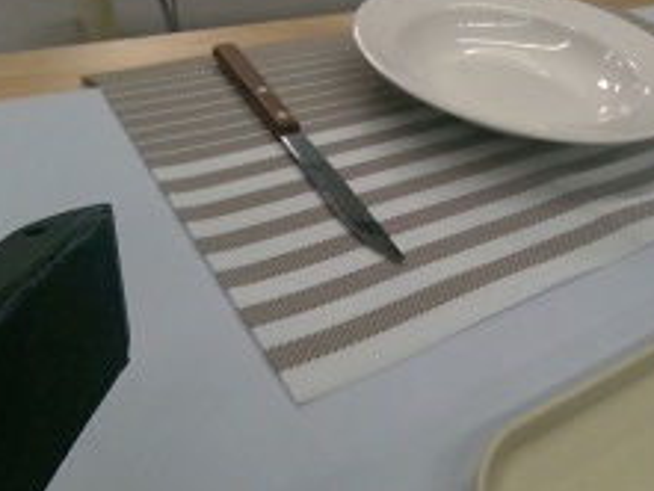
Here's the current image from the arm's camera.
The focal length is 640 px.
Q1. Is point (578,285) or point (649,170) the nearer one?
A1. point (578,285)

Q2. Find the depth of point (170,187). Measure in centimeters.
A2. 31.1

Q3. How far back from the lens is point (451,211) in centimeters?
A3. 31.5

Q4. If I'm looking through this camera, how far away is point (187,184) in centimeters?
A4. 31.5

